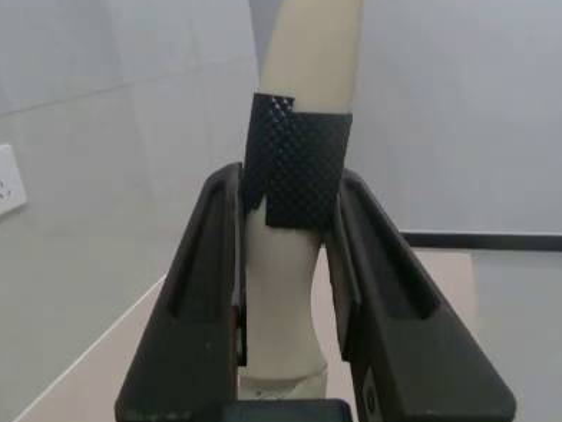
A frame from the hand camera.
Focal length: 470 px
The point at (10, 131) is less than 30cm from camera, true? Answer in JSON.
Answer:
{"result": false}
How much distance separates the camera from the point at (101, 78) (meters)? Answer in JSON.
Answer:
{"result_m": 0.728}
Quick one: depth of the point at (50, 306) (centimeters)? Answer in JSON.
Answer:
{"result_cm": 66.7}
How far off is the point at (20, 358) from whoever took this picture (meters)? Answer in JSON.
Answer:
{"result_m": 0.614}
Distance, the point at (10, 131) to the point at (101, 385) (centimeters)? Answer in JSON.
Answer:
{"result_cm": 38.2}
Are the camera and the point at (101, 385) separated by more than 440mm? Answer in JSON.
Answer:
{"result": true}
